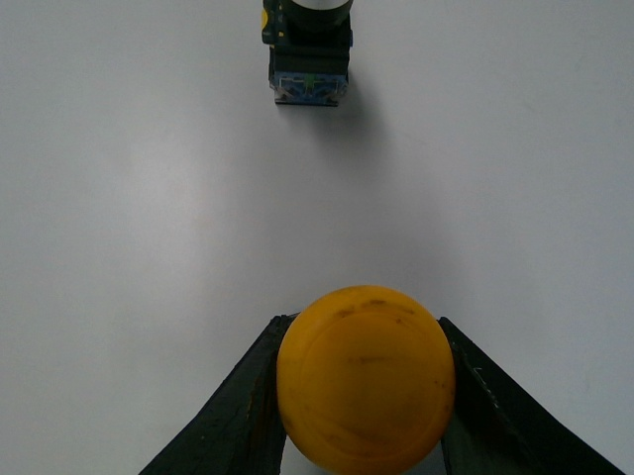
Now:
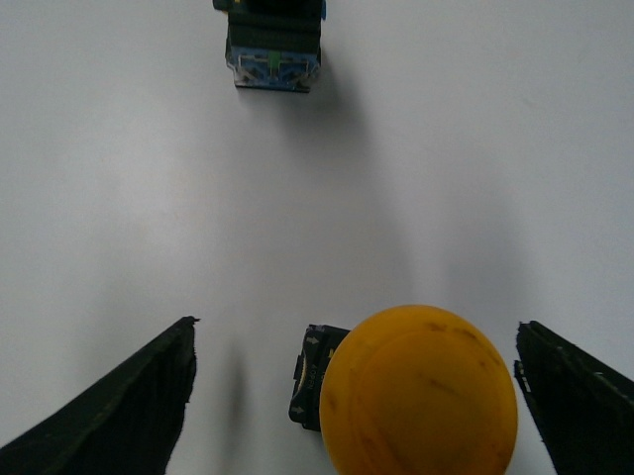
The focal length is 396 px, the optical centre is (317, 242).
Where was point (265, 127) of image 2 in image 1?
[301, 136]
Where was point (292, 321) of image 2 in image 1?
hidden
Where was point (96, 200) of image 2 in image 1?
[164, 200]
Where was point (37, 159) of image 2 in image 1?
[115, 168]
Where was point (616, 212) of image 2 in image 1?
[612, 203]
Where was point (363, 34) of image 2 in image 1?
[382, 53]
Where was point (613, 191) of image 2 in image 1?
[609, 185]
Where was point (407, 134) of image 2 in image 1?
[423, 139]
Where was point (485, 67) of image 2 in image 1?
[491, 78]
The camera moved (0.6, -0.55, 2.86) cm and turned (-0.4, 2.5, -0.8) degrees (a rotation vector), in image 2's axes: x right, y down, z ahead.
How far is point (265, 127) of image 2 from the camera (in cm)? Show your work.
Same point in image 1: (301, 136)
Lens distortion: small
Without the rotation = (301, 136) rotated by (0.4, -2.5, 0.8) degrees = (285, 132)
Parallax in x = 285 - 265 = 20 px
Pixels from centre = 285 - 317 = -32 px
Depth = (focal length · move right - pixels from centre · move ahead) / parallax = (396 · 0.6 - (-32) · 2.86) / 20 = (237.6 - (-91.52)) / 20 = 329.12 / 20 = 16.5 cm
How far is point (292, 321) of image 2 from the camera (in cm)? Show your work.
Same point in image 1: hidden, so can't triangulate
Estimated depth ≈ 14.9 cm
